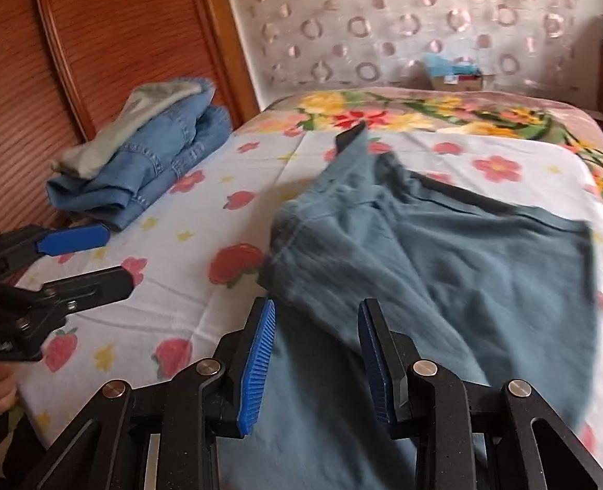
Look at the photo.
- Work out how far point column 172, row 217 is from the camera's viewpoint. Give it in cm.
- Roughly 36.7 cm.
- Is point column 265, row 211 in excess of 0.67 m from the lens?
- No
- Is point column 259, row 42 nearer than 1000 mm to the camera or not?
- No
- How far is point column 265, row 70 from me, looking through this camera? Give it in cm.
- Its depth is about 222.6 cm.
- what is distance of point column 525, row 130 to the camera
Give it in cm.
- About 88.6 cm from the camera.
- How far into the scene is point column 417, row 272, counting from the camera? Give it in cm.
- Estimated at 21.7 cm.
